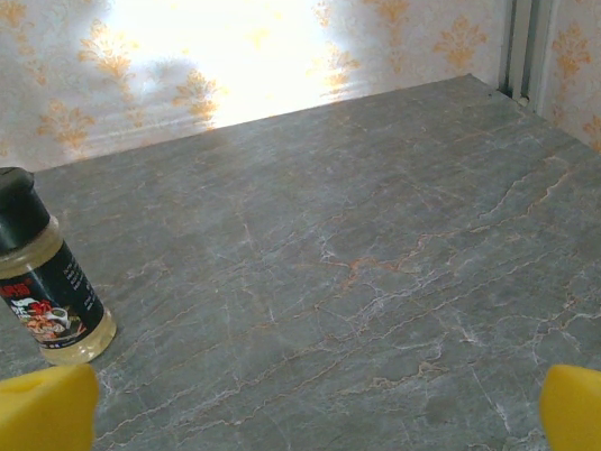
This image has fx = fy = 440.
> Is pixel column 20, row 99 nearer the camera than pixel column 462, row 304, or is it the reverse?
pixel column 462, row 304
> How far away does the spice bottle located at column 39, row 270 sit from the point where this was shot, in inches? A rough figure will do.
8 inches
> From this vantage point, how far off is pixel column 312, row 241, in inches? A rough figure will do.
12 inches
